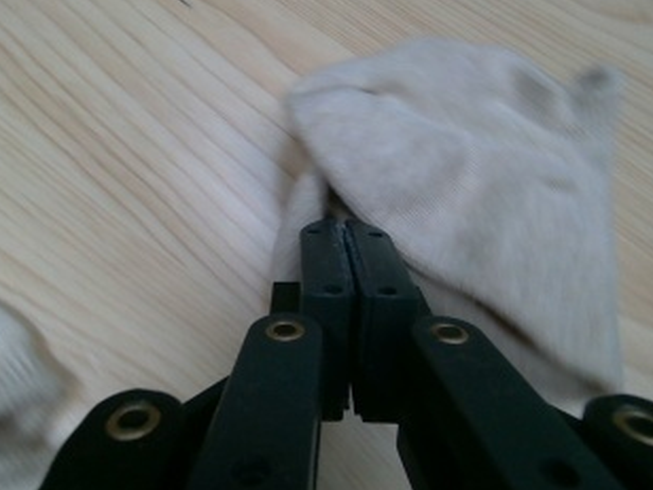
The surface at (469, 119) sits 102 mm from the camera.
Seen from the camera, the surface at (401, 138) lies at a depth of 98 mm.
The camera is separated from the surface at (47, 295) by 103 mm.
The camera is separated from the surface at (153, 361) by 101 mm.
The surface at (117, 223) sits 112 mm from the camera.
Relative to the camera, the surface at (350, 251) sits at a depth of 90 mm.
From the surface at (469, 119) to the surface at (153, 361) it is 88 mm.
